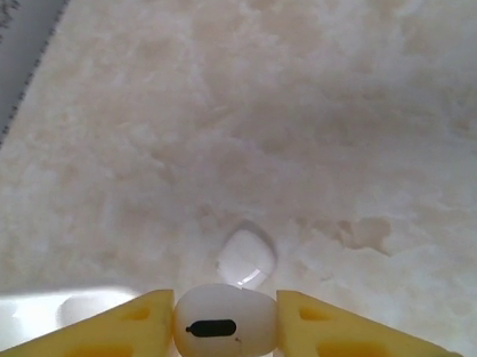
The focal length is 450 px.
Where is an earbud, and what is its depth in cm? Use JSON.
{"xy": [213, 323], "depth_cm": 7.9}
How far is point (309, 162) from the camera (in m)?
0.387
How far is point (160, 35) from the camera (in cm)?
54.9
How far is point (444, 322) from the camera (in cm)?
29.6
